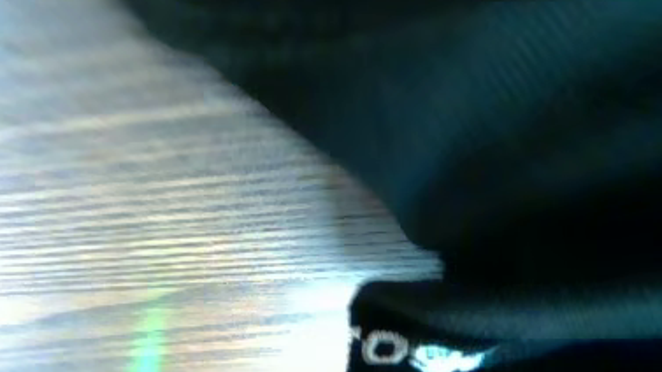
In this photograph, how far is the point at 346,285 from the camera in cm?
10.5

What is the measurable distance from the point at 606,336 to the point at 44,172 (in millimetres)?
88

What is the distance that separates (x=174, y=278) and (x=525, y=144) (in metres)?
0.069

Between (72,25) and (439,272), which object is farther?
(439,272)

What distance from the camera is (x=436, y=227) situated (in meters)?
0.084

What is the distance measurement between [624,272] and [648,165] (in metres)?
0.022

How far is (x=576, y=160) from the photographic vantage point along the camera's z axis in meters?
0.068

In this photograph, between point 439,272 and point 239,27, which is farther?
point 439,272

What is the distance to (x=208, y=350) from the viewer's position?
15.4 cm

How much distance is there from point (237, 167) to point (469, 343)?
0.054 meters

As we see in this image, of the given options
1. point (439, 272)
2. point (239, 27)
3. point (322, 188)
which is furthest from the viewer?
point (439, 272)

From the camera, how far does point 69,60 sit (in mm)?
57

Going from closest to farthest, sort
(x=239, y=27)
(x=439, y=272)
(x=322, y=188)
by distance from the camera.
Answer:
(x=239, y=27)
(x=322, y=188)
(x=439, y=272)

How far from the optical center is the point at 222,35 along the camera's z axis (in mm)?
53

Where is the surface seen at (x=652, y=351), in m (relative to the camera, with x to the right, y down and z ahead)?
(0.056, 0.029, 0.094)

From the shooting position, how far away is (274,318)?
0.125 m

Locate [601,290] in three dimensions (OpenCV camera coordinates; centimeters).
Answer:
(4.1, 1.6, 8.2)

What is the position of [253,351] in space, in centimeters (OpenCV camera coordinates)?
(-2.0, 4.4, 15.3)

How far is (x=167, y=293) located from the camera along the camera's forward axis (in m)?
0.115

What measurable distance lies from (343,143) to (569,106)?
0.084ft

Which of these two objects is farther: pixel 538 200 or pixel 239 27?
pixel 538 200

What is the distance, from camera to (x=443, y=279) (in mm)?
98

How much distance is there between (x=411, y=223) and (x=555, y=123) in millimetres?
28
